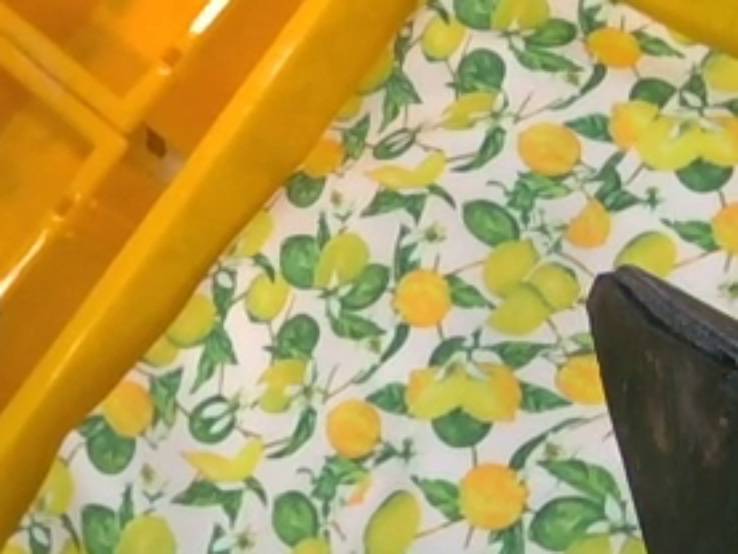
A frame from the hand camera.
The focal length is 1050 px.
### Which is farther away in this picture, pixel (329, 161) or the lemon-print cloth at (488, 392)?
Pixel (329, 161).

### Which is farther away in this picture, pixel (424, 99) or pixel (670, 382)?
Pixel (424, 99).

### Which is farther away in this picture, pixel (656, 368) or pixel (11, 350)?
Pixel (11, 350).

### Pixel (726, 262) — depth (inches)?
Roughly 14.9 in.

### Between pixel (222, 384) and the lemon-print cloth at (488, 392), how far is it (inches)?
Roughly 4.3 in.

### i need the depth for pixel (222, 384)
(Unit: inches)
Roughly 16.4 in.

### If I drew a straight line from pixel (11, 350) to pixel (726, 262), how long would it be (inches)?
Roughly 10.8 in.

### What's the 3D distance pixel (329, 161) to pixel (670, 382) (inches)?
Roughly 12.9 in.

